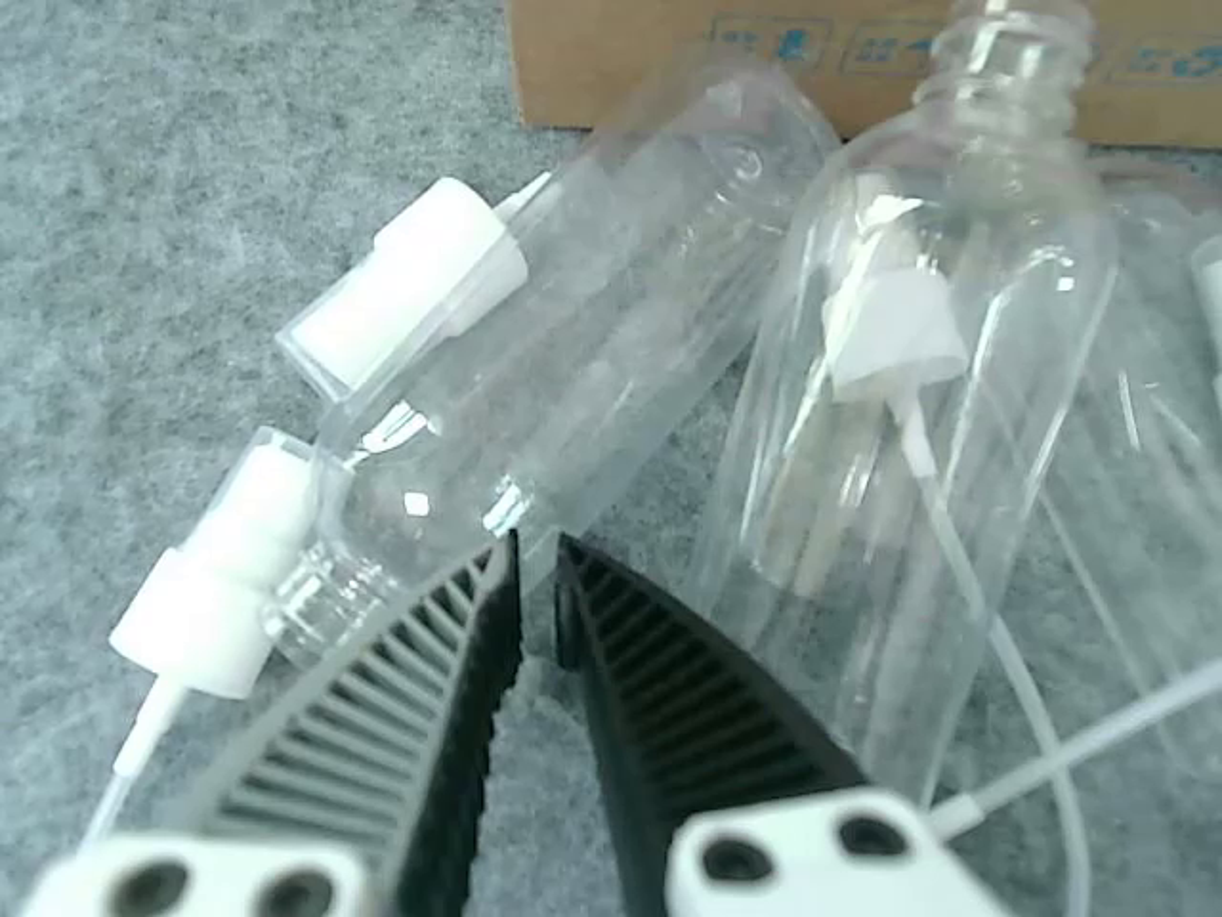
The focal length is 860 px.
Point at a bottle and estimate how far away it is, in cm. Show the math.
Pixel: (520, 421)
Edge pixels: (286, 653), (804, 102)
Size in the image = √((804 - 286)² + (653 - 102)²) = 756 px
True size ≈ 13.4 cm
Depth = focal length × true size / size in the image = 860 × 13.4 / 756 = 15.2 cm
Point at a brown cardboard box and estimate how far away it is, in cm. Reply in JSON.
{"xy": [854, 52], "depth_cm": 14.8}
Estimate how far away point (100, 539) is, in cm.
16.4
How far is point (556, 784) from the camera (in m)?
0.154
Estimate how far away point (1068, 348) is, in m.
0.164
